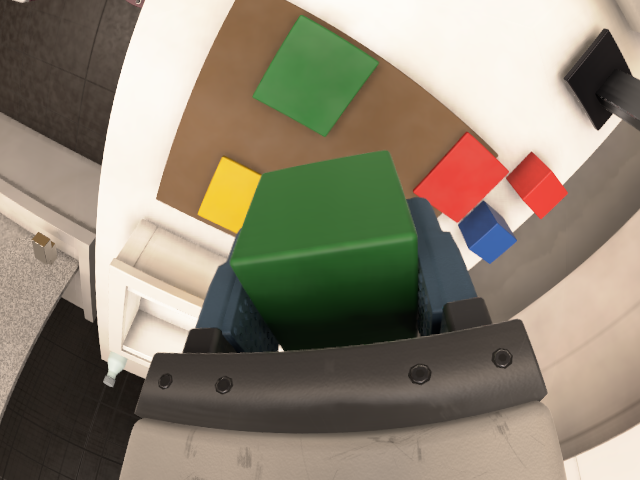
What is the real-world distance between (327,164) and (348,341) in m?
0.069

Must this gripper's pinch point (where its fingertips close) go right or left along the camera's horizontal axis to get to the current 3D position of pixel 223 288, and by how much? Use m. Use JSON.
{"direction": "left", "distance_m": 0.039}

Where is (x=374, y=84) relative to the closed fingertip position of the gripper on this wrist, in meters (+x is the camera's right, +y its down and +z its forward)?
(0.048, -0.161, 0.158)

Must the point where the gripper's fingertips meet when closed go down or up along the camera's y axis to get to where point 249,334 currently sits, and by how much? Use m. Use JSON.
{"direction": "down", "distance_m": 0.028}

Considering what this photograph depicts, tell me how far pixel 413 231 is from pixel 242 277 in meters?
0.052

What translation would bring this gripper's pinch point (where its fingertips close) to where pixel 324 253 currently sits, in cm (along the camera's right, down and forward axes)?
(-0.6, 0.1, -4.6)

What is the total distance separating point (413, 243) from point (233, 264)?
0.052 meters

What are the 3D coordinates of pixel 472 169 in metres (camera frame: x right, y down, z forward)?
(0.182, -0.084, 0.338)

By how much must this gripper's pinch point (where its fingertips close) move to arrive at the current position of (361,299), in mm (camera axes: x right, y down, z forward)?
(5, 16, -34)

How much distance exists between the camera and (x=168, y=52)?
28.4cm

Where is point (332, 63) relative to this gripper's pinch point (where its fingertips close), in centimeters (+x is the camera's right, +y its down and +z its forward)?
(0.4, -17.3, 13.9)

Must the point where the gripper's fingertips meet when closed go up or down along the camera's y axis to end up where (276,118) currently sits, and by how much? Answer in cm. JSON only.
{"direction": "up", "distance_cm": 13.3}

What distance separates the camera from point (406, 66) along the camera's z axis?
294 mm

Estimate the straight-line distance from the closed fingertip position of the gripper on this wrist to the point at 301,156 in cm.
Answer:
23.9

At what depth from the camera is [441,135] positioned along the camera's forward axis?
32.0 centimetres

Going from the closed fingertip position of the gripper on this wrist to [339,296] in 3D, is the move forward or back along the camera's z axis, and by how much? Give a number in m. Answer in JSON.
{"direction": "back", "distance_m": 0.034}

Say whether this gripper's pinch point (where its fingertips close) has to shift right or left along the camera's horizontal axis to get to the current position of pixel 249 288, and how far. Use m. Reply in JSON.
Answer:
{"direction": "left", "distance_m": 0.030}

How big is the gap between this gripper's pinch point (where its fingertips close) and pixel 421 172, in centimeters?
26.3

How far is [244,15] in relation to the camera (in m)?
0.243

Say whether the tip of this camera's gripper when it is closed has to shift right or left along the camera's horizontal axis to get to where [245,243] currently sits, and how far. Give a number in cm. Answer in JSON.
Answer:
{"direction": "left", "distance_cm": 3.1}
